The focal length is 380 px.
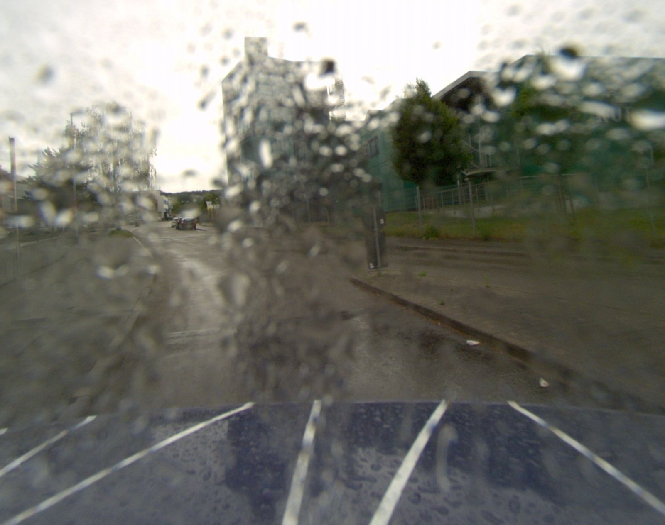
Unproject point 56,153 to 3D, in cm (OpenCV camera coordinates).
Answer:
(-2619, -1025, 3371)

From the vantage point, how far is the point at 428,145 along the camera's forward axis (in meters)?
18.0

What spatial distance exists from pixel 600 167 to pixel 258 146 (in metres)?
36.6

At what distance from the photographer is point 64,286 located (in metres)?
8.42

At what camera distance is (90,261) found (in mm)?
13796

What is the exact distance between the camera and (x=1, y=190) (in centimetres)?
4293

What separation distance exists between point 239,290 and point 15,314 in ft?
12.2

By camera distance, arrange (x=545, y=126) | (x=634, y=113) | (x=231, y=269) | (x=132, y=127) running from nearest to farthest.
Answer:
(x=231, y=269) < (x=545, y=126) < (x=634, y=113) < (x=132, y=127)

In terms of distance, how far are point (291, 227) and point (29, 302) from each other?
21404 mm

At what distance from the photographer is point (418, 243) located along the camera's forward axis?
15043 millimetres

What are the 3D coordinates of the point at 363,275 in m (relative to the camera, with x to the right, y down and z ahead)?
(0.71, 0.27, 9.09)

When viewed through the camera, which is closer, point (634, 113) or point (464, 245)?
point (464, 245)

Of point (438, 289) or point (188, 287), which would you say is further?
point (188, 287)

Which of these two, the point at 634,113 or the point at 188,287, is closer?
the point at 188,287

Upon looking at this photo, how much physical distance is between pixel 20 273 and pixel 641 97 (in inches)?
1006

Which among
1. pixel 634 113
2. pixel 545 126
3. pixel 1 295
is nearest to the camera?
pixel 1 295

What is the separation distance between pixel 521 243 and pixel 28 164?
4011 centimetres

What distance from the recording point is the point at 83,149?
36.4 m

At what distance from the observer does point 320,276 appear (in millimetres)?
9276

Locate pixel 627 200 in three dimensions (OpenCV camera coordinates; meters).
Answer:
(13.91, -3.02, 18.18)

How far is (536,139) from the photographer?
13.3 meters

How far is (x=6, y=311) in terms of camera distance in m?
6.19

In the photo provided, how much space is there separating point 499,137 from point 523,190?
8698mm
